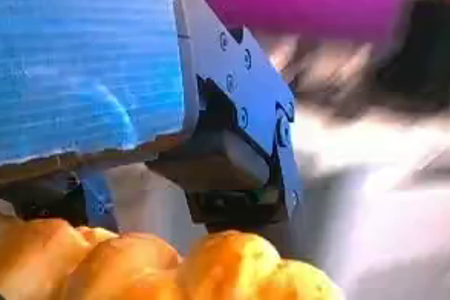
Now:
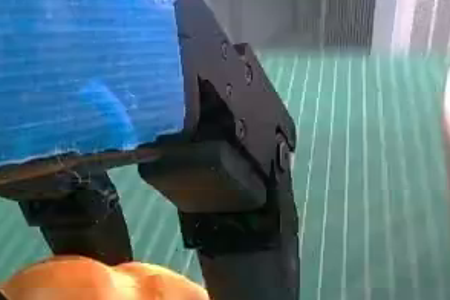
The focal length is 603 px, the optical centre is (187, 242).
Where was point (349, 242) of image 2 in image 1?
out of view
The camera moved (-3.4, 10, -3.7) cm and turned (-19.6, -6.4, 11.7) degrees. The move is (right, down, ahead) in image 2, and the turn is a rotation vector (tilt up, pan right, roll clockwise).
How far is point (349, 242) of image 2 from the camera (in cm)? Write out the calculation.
Same point in image 1: out of view, so can't triangulate
Depth ≈ 27.2 cm
